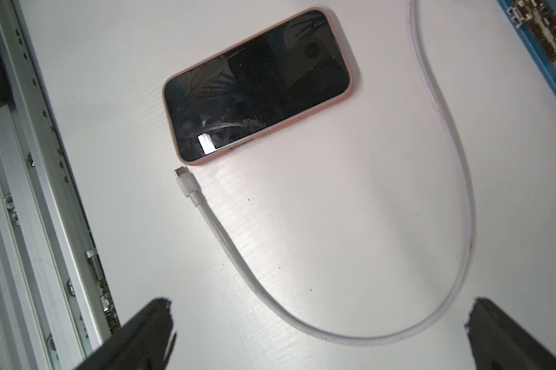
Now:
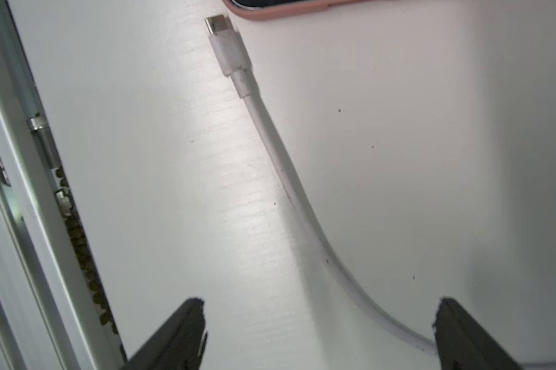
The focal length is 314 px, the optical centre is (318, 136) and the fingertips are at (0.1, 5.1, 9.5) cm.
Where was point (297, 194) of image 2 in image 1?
[233, 254]
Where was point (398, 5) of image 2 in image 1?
[266, 140]
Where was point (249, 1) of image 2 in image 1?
[192, 157]
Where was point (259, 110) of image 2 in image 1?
[207, 211]
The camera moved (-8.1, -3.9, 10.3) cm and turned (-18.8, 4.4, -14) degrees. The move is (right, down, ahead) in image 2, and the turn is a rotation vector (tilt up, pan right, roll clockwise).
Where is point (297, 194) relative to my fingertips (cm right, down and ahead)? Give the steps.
In image 1: (233, 254)
Lens distortion: small
With the camera's turn undone = (233, 254) rotated by (18.8, -4.4, 14) degrees = (199, 123)
Parallax in x = 199 - 297 = -98 px
Pixels from centre = 199 - 318 = -119 px
Depth = (focal length * move right - pixels from centre * move ahead) / parallax = (314 * (-8.1) - (-119) * 10.3) / (-98) = (-2543.4 - (-1225.7)) / (-98) = -1317.7 / (-98) = 13.4 cm
Right of the camera: about -0.9 cm
Down from the camera: about 2.3 cm
From the fingertips = (right, down, depth) - fingertips = (-0.9, 2.3, 13.4) - (0.1, 5.1, 9.5) = (-1.0, -2.8, 3.9) cm
Between the fingers? no
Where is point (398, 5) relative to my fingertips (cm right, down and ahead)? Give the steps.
In image 1: (266, 140)
Lens distortion: small
With the camera's turn undone = (266, 140) rotated by (18.8, -4.4, 14) degrees = (251, 17)
Parallax in x = 251 - 398 = -147 px
Pixels from centre = 251 - 318 = -67 px
Depth = (focal length * move right - pixels from centre * move ahead) / parallax = (314 * (-8.1) - (-67) * 10.3) / (-147) = (-2543.4 - (-690.1)) / (-147) = -1853.3 / (-147) = 12.6 cm
Right of the camera: about 3.2 cm
Down from the camera: about -4.9 cm
From the fingertips = (right, down, depth) - fingertips = (3.2, -4.9, 12.6) - (0.1, 5.1, 9.5) = (3.1, -10.0, 3.1) cm
Between the fingers? no
